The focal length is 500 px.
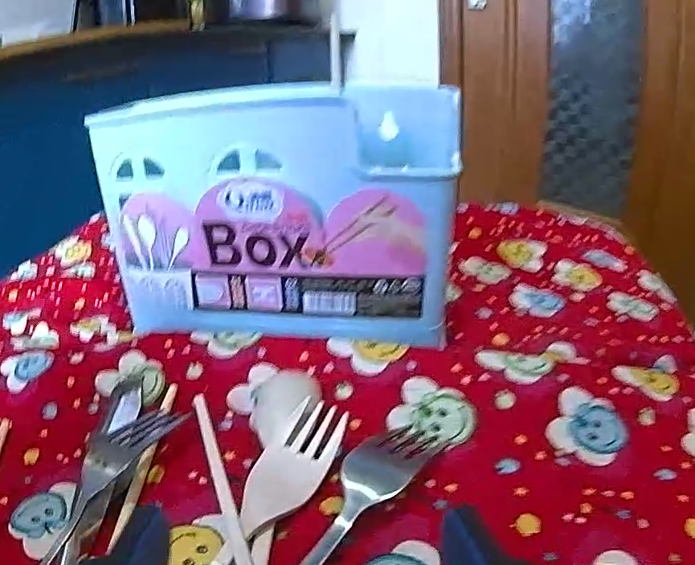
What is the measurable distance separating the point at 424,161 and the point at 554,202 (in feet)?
3.969

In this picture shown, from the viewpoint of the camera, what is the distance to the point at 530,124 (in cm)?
126.7

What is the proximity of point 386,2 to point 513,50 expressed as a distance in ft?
1.254

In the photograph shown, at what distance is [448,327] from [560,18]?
47.89 inches

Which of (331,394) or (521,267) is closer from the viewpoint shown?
(331,394)

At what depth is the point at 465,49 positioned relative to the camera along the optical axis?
125.0 centimetres

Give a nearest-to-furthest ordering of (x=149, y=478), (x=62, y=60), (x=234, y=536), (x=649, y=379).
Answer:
(x=234, y=536) < (x=149, y=478) < (x=649, y=379) < (x=62, y=60)

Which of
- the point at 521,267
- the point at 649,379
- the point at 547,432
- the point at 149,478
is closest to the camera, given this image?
the point at 149,478

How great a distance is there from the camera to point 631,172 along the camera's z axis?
1188 millimetres

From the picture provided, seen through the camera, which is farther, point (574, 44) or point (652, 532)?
point (574, 44)

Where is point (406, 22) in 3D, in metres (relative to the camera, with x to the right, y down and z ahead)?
(0.183, -0.763, 1.288)

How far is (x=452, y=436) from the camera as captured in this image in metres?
0.201

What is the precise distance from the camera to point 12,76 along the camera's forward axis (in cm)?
53.2

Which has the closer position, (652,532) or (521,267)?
(652,532)

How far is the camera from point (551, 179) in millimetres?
1309

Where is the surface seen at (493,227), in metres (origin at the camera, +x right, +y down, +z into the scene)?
(0.129, -0.052, 0.425)

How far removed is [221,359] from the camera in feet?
0.784

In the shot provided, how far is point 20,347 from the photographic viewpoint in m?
0.268

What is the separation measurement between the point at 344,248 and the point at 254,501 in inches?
4.98

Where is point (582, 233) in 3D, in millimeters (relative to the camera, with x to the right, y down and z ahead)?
(218, -54, 424)

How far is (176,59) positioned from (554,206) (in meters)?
1.051

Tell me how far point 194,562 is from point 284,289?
0.144 meters

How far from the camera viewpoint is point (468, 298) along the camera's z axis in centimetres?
33.0
